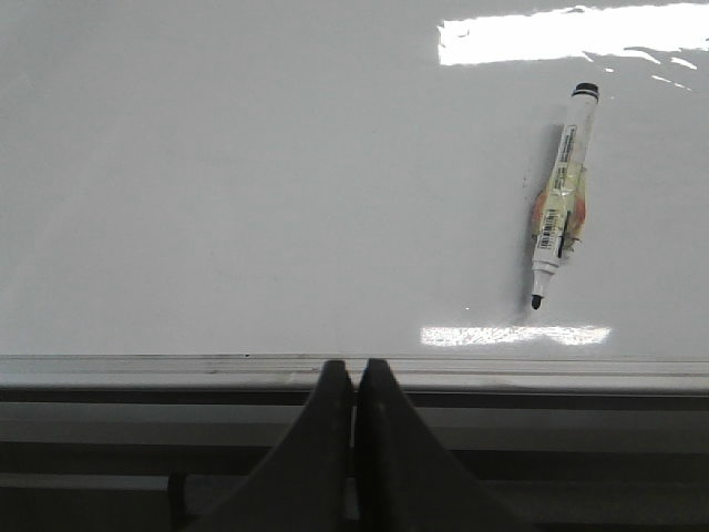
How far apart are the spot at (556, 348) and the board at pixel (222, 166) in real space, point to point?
I get 23.3 centimeters.
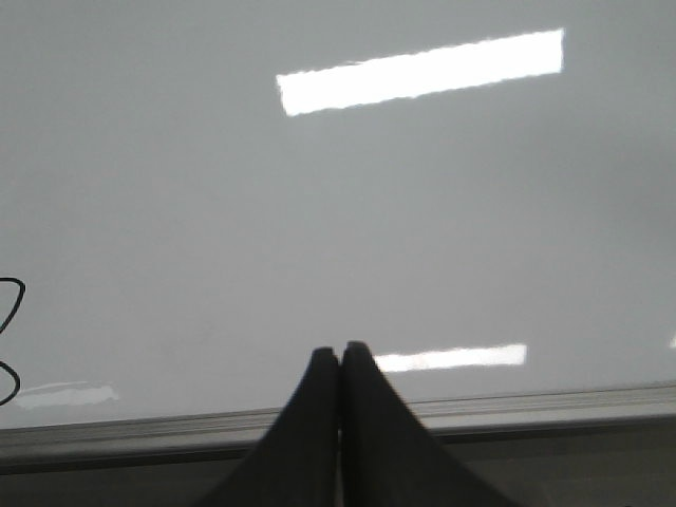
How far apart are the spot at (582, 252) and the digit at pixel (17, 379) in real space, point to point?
I get 36.6 centimeters.
